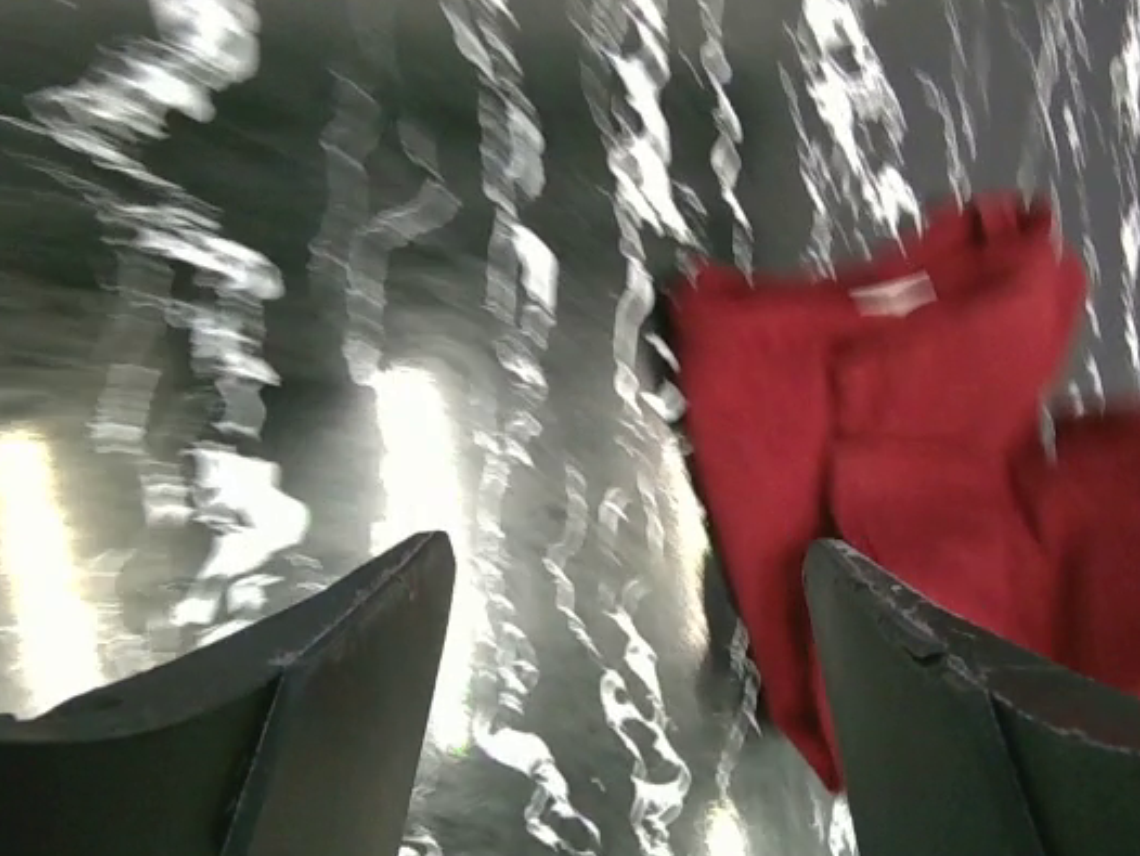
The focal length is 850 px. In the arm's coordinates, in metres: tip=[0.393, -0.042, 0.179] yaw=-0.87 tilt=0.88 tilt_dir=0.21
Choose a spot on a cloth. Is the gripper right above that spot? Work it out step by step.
Cloth: pixel (1138, 545)
Where the gripper would land: (389, 445)
Offset right in the picture ≈ 0.319 m
Offset up in the picture ≈ -0.052 m
Picture right, in the arm's axes = (cos(yaw), sin(yaw)) = (cos(-0.87), sin(-0.87)) = (0.645, -0.764)
Picture up, in the arm's axes = (-sin(yaw), cos(yaw)) = (0.764, 0.645)
Move = offset right · picture right + offset up · picture up = 0.319 · (0.645, -0.764) + (-0.052) · (0.764, 0.645) = (0.166, -0.277) m
New position = tip + move = (0.393, -0.042) + (0.166, -0.277) = (0.559, -0.319) m
Distance to move = √(0.166² + (-0.277)²) = 0.323 m
Lined up (within 0.02 m)? 0.323 ≥ 0.02, so no
